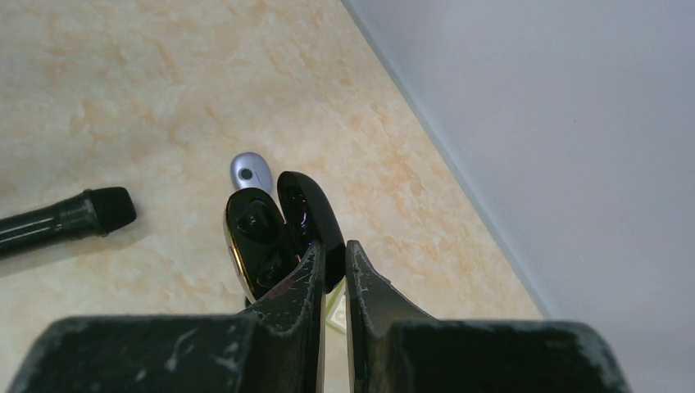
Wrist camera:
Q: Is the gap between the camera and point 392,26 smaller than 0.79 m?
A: Yes.
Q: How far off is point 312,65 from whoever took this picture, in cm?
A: Somewhere near 55.6 cm.
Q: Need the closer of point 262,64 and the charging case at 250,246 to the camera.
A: Going with the charging case at 250,246.
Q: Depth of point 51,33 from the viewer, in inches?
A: It's about 16.4 in away.
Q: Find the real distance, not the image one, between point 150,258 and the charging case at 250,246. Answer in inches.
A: Looks like 11.7 in.
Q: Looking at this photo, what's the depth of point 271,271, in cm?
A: Depth: 14.2 cm.
